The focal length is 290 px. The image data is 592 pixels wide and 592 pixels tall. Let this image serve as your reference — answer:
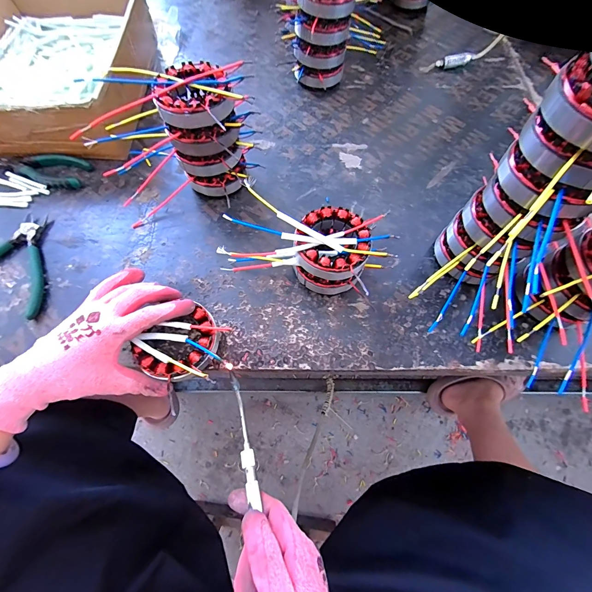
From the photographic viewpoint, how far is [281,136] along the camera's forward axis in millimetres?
485

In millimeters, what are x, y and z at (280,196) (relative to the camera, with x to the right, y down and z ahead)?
(-23, -147, 435)

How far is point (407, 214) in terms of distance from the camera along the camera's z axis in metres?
0.425

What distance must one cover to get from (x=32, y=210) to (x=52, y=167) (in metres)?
0.080

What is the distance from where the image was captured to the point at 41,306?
0.349m

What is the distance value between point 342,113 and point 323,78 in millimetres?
67

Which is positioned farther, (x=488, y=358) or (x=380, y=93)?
(x=380, y=93)

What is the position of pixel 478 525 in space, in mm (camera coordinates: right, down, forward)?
(243, 305, 390)

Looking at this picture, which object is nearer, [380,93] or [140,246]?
[140,246]

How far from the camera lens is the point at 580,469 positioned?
758mm

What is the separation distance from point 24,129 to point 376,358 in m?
0.538

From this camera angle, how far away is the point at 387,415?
32.29 inches

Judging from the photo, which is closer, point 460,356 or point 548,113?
point 548,113

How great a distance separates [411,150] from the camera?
477 mm

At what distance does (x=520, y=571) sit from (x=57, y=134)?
0.776 m

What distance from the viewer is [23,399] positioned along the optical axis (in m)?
0.239

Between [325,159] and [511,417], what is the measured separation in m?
0.845

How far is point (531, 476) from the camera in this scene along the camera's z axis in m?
0.430

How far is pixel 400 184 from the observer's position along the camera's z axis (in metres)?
0.447

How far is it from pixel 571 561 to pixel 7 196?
2.708 feet

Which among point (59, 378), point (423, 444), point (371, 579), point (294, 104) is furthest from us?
point (423, 444)

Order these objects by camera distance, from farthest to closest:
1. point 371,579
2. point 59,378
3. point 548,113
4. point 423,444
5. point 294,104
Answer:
1. point 423,444
2. point 294,104
3. point 371,579
4. point 59,378
5. point 548,113

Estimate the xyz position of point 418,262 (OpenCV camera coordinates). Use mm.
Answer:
(164, -45, 392)
